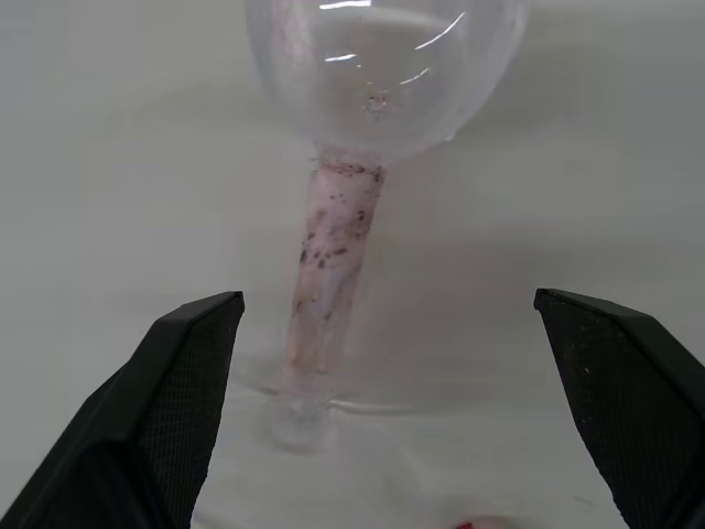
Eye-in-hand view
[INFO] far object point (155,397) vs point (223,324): point (223,324)
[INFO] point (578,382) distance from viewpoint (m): 0.09
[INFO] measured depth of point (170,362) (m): 0.07
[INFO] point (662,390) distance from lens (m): 0.06
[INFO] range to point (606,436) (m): 0.08
